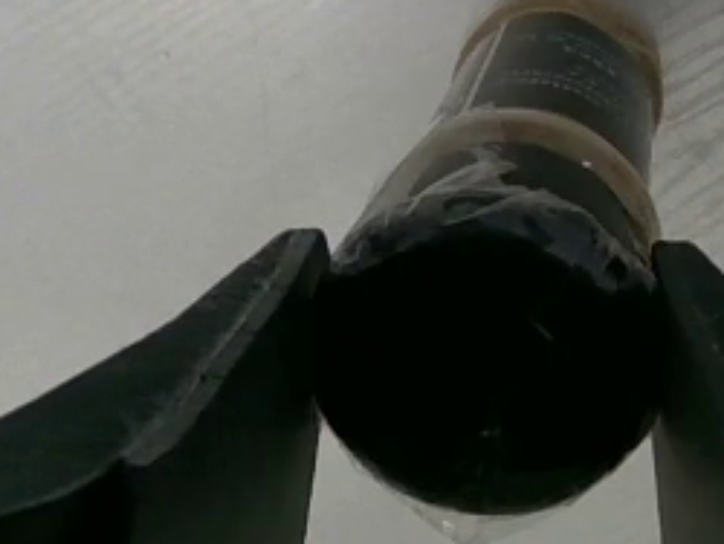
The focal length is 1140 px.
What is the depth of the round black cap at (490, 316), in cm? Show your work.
Real span ≈ 3.6 cm
Edges: (490, 201), (490, 513)
Apparent span = 513 - 201 = 312 px
Depth = focal length * real span / apparent span = 1140 * 3.6 / 312 = 13.2 cm
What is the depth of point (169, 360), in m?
0.099
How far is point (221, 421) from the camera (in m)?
0.094
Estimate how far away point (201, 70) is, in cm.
22.6
